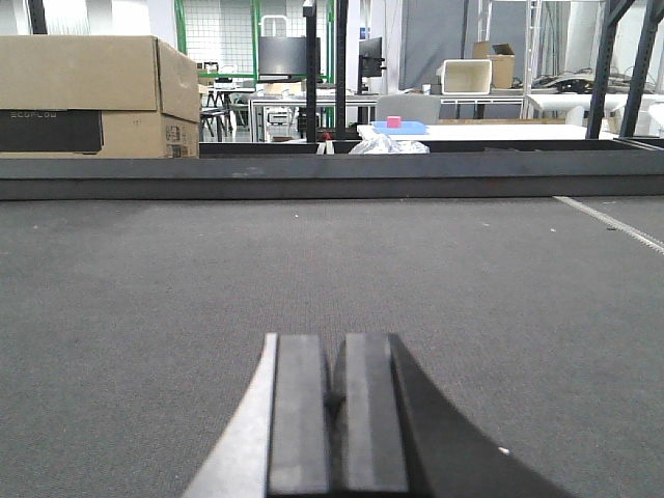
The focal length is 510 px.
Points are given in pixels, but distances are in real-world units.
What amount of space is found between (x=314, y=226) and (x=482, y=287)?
31.1 cm

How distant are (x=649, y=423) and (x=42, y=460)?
0.397 m

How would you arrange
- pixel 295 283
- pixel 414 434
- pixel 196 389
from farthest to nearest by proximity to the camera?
pixel 295 283
pixel 196 389
pixel 414 434

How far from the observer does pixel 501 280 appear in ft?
1.915

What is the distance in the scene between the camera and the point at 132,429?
1.162 ft

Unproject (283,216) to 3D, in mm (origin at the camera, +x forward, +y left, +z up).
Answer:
(861, 78, 27)

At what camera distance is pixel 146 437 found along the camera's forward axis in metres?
0.346

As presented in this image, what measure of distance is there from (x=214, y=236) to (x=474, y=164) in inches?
19.29

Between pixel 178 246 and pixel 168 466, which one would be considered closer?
pixel 168 466

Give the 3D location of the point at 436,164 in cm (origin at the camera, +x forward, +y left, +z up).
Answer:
(94.3, -19.4, 12.5)

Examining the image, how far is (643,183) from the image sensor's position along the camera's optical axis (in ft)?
3.122

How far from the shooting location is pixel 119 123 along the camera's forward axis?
956mm

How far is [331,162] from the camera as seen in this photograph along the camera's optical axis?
3.109 ft

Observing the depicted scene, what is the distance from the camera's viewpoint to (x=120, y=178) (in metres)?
0.954

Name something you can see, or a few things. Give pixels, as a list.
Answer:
- blue tray (399, 127)

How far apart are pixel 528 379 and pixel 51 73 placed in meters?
0.924

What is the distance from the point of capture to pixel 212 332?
48.2 cm

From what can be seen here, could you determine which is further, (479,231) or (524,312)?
(479,231)
